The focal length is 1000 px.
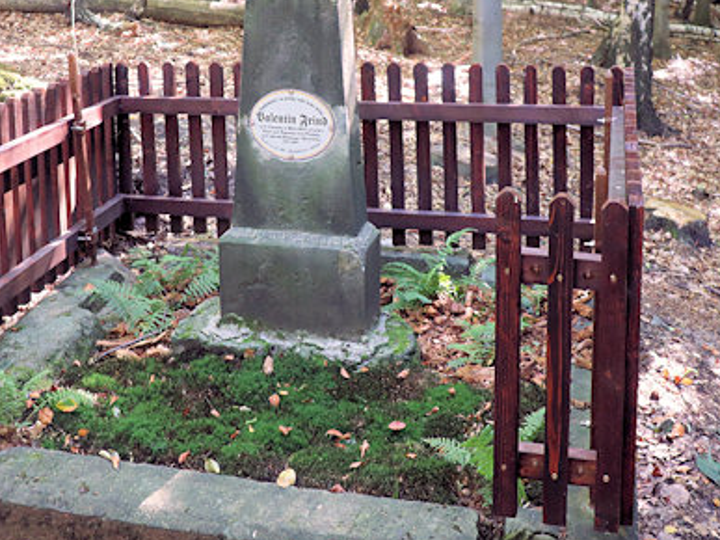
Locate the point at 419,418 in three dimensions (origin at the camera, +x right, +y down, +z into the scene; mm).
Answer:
(301, 752, 5091)

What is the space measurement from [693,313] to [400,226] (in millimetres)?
2401

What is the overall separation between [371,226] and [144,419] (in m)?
1.84

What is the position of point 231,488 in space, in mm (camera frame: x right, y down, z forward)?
(-558, 949, 4316)

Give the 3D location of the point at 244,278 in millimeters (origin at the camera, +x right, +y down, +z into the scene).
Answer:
(-676, 49, 5811)

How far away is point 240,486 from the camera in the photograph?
434cm

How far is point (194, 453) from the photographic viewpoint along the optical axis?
4.75m

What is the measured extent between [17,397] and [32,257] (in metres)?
1.32

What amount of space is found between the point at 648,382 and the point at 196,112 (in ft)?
11.9

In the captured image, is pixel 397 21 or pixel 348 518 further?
pixel 397 21

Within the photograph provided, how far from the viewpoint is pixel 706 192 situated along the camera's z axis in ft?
35.5

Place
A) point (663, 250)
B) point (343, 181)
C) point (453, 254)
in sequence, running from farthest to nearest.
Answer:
point (663, 250) → point (453, 254) → point (343, 181)

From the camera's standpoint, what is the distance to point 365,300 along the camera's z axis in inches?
224

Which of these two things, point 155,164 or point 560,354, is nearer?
point 560,354

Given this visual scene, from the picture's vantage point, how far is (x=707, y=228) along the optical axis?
972 centimetres

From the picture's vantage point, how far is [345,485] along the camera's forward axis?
452cm

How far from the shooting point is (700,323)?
24.7 ft

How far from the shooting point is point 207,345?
5769 millimetres

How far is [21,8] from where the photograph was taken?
13758mm

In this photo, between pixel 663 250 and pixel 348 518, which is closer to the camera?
pixel 348 518

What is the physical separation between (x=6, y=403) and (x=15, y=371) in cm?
31

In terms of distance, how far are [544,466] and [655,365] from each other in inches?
92.3

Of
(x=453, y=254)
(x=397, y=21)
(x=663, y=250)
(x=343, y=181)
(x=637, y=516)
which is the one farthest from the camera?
(x=397, y=21)
